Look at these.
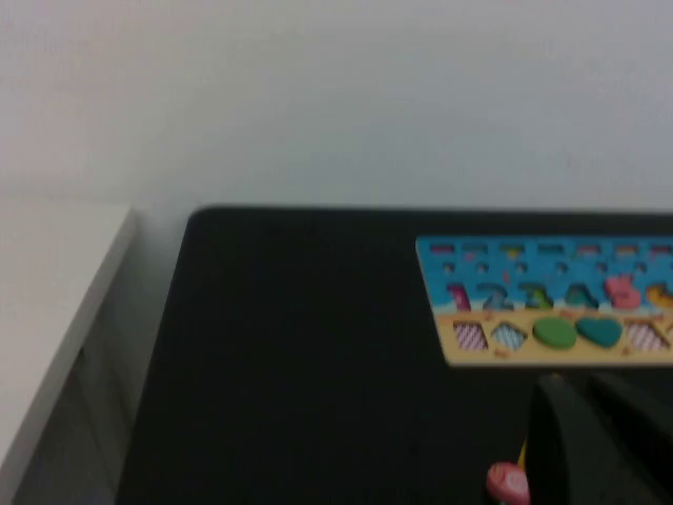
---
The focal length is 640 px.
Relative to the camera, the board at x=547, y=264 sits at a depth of 66.7 centimetres.
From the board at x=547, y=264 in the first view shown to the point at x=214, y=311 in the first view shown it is 34.2 centimetres.
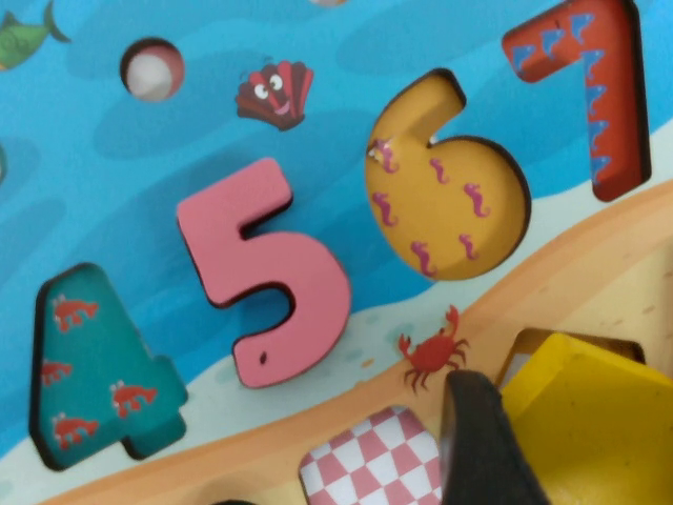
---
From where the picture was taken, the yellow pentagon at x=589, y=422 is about 11.6 centimetres away.
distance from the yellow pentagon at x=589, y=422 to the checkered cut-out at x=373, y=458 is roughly 4.6 centimetres
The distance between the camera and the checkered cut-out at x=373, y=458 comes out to 13.9 centimetres.
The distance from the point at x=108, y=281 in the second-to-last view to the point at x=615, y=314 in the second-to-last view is 49.2 centimetres.
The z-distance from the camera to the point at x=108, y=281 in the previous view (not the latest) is 64.2 centimetres.
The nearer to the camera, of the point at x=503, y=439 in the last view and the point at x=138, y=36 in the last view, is the point at x=503, y=439 in the last view.
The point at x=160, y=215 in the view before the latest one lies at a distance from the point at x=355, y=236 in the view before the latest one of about 23.2 centimetres.
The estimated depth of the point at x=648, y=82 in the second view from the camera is 14.6 centimetres.
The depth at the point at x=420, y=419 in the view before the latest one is 49.5 centimetres.
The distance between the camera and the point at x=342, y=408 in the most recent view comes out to 13.7 centimetres.
